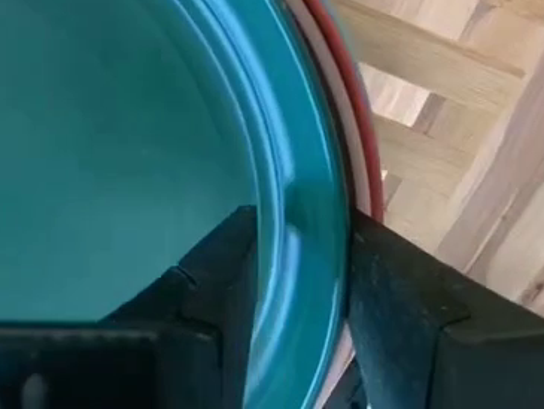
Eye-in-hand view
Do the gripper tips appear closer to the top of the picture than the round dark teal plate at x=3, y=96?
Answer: No.
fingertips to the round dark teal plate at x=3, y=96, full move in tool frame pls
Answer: Left 2.9 in; up 1.0 in; forward 0.8 in.
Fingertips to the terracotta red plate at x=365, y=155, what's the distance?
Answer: Approx. 0.9 in.
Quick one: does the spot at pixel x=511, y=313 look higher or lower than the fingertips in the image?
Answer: Lower.
